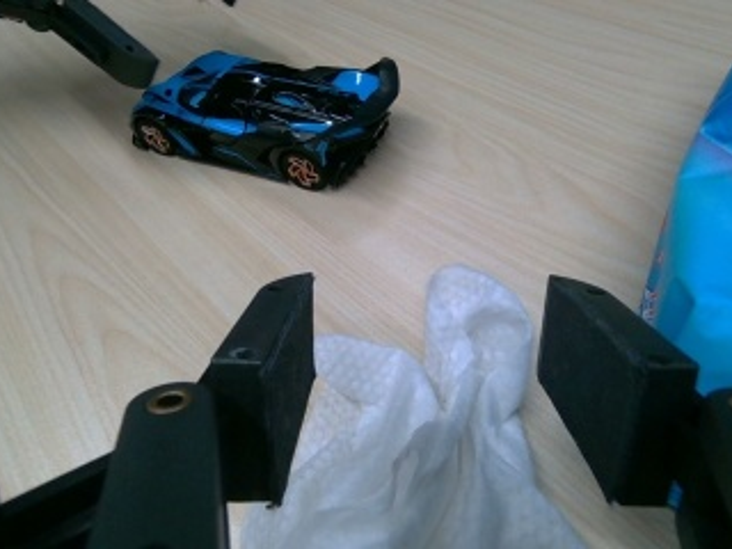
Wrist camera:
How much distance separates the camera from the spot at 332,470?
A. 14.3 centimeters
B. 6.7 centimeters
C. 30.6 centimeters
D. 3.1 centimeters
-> A.
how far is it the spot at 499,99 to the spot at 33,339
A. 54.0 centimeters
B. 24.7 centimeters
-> B.
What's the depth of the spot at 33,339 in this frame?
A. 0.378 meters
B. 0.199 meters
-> B.
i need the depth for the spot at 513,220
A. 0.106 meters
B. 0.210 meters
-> B.
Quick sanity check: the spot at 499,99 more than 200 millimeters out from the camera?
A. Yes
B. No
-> A.
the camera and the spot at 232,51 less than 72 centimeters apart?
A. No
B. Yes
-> B.
